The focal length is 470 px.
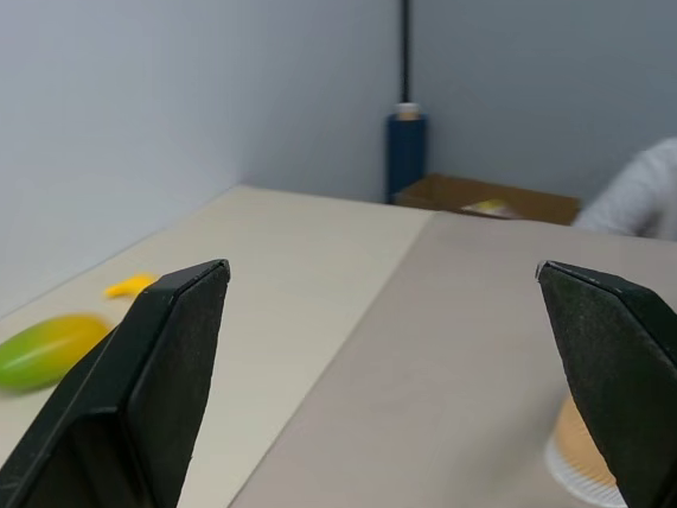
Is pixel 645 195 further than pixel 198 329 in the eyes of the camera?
Yes

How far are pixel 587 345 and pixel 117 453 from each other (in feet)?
0.25

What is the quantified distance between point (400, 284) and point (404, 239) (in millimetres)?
128

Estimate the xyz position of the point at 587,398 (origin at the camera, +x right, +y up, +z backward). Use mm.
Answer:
(45, -26, -84)

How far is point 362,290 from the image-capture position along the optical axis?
564 millimetres

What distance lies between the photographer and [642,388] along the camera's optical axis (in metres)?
0.07

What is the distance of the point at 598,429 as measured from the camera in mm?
81

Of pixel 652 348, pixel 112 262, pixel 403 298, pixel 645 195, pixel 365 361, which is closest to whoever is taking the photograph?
pixel 652 348

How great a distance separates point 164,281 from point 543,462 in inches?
13.53

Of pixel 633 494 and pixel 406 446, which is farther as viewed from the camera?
pixel 406 446

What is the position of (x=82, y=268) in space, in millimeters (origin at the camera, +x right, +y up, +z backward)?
(-355, -21, -648)

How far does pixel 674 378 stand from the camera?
0.06m

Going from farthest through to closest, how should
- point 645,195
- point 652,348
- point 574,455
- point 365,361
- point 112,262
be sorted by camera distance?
point 645,195
point 112,262
point 365,361
point 574,455
point 652,348

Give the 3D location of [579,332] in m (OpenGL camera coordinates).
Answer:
(0.045, -0.015, -0.086)

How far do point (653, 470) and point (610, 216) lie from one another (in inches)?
38.97

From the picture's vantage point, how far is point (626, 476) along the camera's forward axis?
0.07 m

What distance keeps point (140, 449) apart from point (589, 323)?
7.5 cm

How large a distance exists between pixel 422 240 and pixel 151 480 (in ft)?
2.07

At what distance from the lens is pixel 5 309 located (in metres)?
0.56

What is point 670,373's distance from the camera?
0.210ft

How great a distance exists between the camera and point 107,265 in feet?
2.17

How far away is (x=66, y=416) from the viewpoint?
5.8cm

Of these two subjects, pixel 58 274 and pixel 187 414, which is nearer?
pixel 187 414
